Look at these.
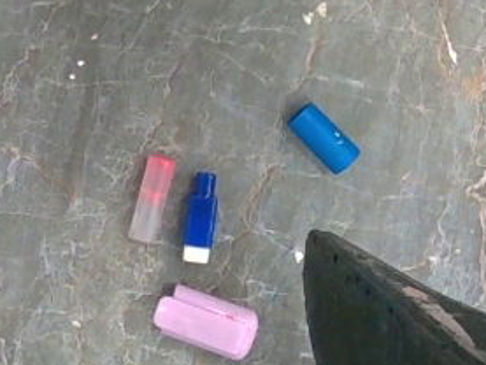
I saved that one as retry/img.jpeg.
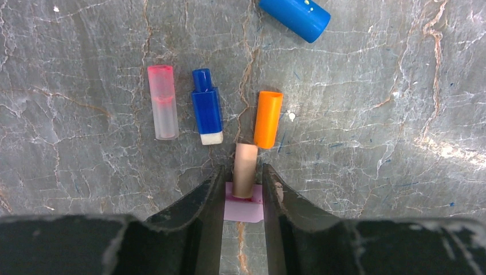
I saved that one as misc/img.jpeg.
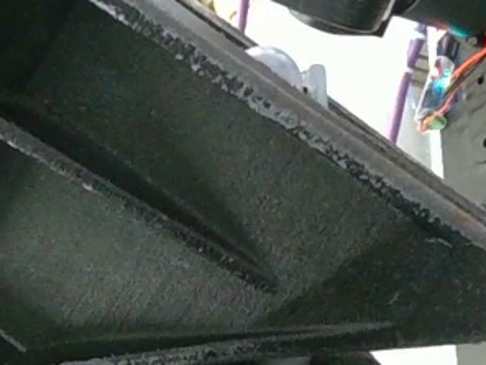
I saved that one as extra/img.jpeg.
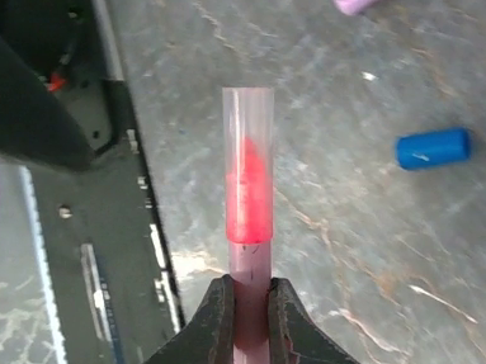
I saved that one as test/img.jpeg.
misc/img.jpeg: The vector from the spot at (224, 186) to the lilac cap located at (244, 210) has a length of 3.1 centimetres.
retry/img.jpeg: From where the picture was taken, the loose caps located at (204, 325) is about 33.8 centimetres away.
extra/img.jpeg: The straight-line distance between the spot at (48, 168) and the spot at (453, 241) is 5.7 centimetres.
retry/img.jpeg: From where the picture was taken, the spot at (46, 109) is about 34.2 centimetres away.
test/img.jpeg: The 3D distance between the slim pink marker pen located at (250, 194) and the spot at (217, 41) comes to 22.9 centimetres.
